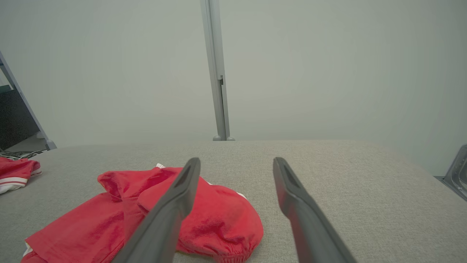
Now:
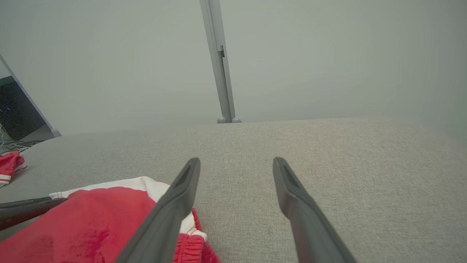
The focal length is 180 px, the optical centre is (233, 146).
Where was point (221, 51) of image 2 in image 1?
[220, 79]
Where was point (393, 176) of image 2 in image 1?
[357, 183]
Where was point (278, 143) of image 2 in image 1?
[270, 157]
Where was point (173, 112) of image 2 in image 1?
[172, 129]
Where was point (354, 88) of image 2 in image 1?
[331, 116]
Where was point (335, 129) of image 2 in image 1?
[315, 148]
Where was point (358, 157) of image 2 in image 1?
[332, 169]
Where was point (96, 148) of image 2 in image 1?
[108, 157]
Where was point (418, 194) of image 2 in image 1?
[375, 195]
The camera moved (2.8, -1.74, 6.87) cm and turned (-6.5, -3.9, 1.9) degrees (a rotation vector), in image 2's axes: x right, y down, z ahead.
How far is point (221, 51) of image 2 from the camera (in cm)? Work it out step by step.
In image 1: (220, 79)
Lens distortion: small
With the camera's turn undone = (220, 79) rotated by (6.5, 3.9, -1.9) degrees = (229, 55)
Shift in x = 229 - 221 = 8 px, too small to triangulate
Estimated depth ≈ 60.7 cm
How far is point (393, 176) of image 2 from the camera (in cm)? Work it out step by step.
In image 1: (357, 183)
Lens distortion: too large to triangulate
Estimated depth ≈ 23.2 cm
